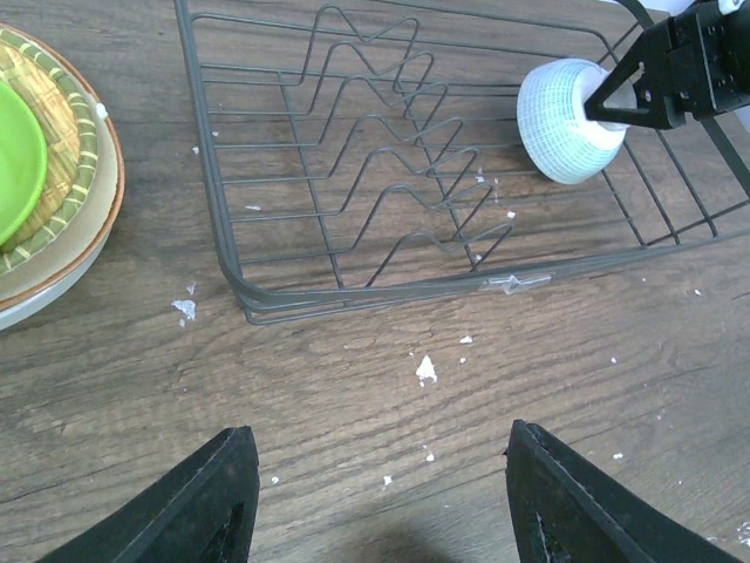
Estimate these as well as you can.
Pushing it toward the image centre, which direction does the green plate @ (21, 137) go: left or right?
right
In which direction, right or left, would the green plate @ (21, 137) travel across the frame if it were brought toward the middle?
right
